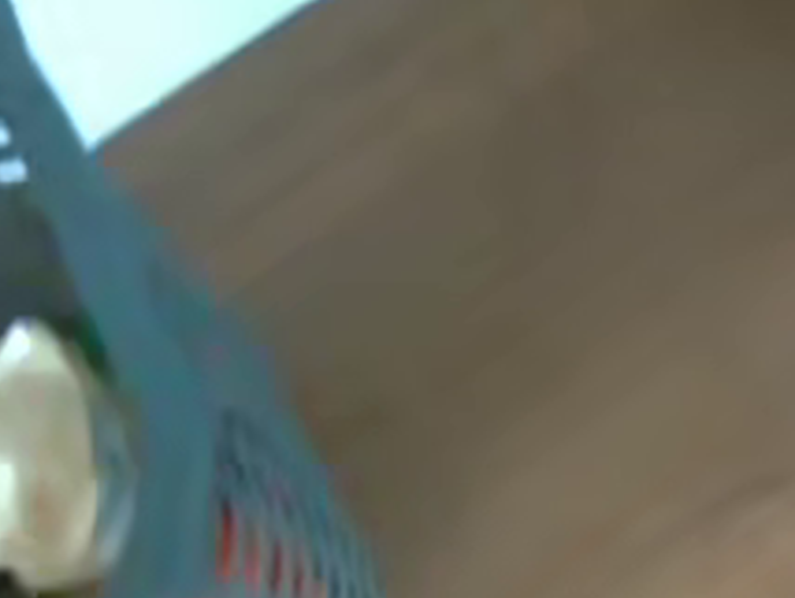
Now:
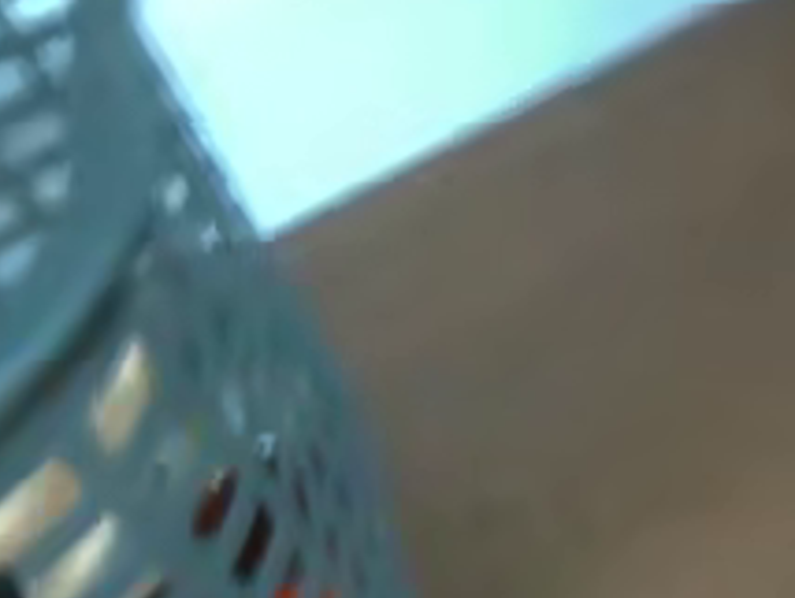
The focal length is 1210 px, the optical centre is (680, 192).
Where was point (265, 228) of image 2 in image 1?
[96, 139]
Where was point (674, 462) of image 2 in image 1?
[530, 350]
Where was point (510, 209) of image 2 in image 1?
[335, 111]
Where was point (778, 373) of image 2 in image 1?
[605, 264]
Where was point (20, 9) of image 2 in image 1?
out of view
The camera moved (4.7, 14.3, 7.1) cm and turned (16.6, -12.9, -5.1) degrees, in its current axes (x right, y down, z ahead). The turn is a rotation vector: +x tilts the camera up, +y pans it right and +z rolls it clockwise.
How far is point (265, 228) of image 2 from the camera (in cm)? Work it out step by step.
In image 1: (96, 139)
Lens distortion: small
With the camera's turn undone = (96, 139) rotated by (-16.6, 12.9, 5.1) degrees = (387, 449)
Parallax in y = 449 − 228 = 221 px
Pixels from centre = 449 − 192 = 257 px
Depth = (focal length × move down − pixels from centre × move ahead) / parallax = (1210 × 14.3 − 257 × 7.1) / 221 = (17303 − 1824.7) / 221 = 15478.3 / 221 = 70.0 cm
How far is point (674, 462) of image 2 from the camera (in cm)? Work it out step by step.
In image 1: (530, 350)
Lens distortion: small
With the camera's turn undone = (530, 350) rotated by (-16.6, 12.9, 5.1) degrees = (773, 728)
Parallax in y = 728 − 462 = 266 px
Pixels from centre = 728 − 192 = 536 px
Depth = (focal length × move down − pixels from centre × move ahead) / parallax = (1210 × 14.3 − 536 × 7.1) / 266 = (17303 − 3805.6) / 266 = 13497.4 / 266 = 50.7 cm
